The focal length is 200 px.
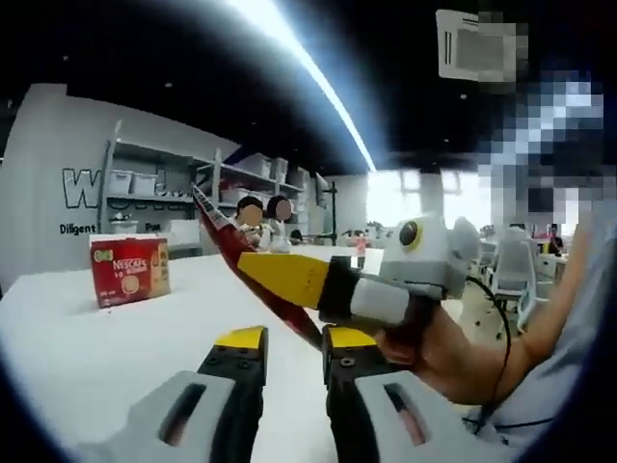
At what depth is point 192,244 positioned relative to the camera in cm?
218.5

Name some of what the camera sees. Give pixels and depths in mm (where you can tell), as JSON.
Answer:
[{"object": "white table", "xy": [77, 338]}, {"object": "red coffee box", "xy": [129, 269], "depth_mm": 378}]

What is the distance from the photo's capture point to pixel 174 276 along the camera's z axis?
695 mm

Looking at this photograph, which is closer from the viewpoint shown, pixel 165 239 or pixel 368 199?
pixel 165 239

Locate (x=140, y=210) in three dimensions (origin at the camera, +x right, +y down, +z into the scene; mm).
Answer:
(-2067, -298, 1981)

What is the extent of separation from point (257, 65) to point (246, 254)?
2484mm

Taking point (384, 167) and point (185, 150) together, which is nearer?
point (185, 150)

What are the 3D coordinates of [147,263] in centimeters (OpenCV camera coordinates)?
(-41.7, 8.0, 43.1)

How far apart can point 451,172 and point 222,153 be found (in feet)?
16.83

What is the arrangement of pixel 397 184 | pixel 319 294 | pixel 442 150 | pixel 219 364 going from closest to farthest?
pixel 219 364
pixel 319 294
pixel 442 150
pixel 397 184

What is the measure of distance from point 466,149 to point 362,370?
501.7 centimetres

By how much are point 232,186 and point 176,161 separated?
1241mm

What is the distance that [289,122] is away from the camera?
310.8 centimetres

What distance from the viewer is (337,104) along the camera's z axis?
90.27 inches

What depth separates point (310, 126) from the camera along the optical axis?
3.25 m

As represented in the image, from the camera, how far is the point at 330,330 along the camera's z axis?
99 mm

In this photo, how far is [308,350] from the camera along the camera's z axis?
11.82 inches

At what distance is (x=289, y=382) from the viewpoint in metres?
0.22
